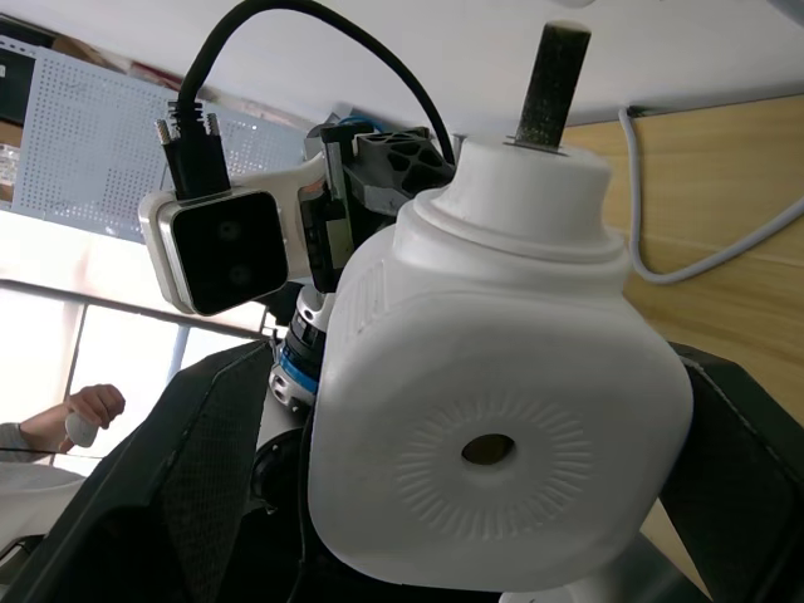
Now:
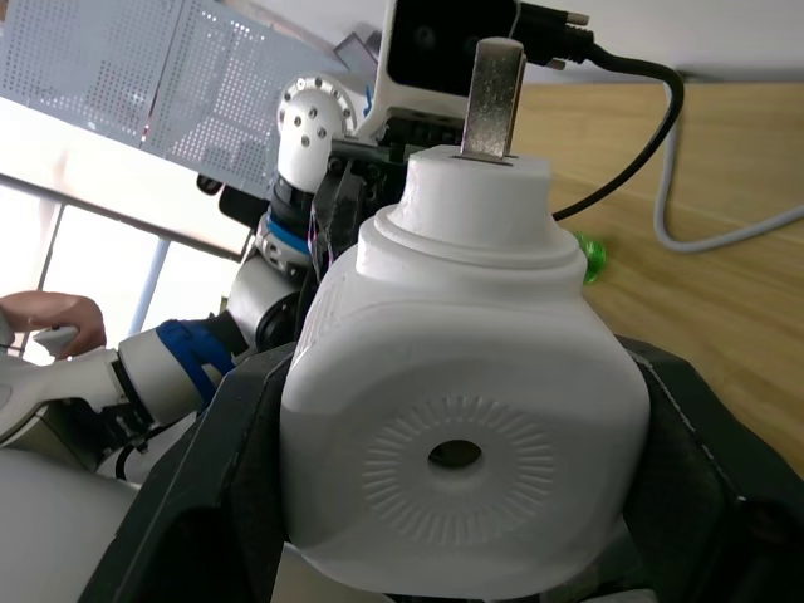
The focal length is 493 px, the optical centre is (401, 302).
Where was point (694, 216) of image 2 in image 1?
[669, 246]
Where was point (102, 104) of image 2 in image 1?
[110, 208]
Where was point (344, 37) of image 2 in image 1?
[326, 117]
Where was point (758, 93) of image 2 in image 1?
[710, 119]
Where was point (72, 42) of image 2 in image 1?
[80, 156]
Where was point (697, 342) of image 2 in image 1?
hidden
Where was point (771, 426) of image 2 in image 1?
hidden
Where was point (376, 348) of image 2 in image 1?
moved
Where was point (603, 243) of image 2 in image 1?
hidden
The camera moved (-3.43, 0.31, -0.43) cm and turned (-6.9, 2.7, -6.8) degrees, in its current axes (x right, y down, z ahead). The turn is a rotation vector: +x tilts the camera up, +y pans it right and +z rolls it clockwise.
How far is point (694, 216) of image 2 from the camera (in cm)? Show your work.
In image 1: (669, 246)
Lens distortion: small
Corrected for the turn = (669, 246) rotated by (6.9, -2.7, 6.8) degrees = (652, 218)
Shift in x = 652 - 694 = -42 px
Pixels from centre = 652 - 401 = 251 px
Depth = (focal length * move right - pixels from centre * move ahead) / shift = (493 * (-3.43) - 251 * (-0.43)) / (-42) = (-1690.99 - (-107.93)) / (-42) = -1583.06 / (-42) = 37.7 cm
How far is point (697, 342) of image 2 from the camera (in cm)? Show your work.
In image 1: hidden, so can't triangulate
Estimated depth ≈ 34.0 cm
